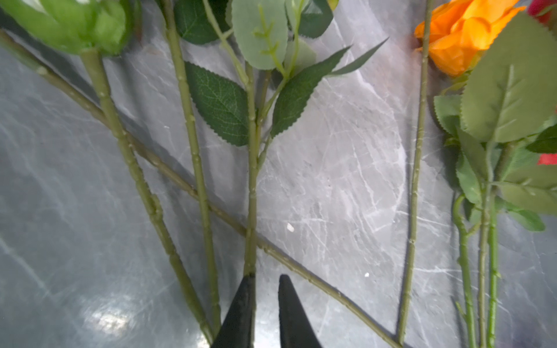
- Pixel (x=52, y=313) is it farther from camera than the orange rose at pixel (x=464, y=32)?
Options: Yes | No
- No
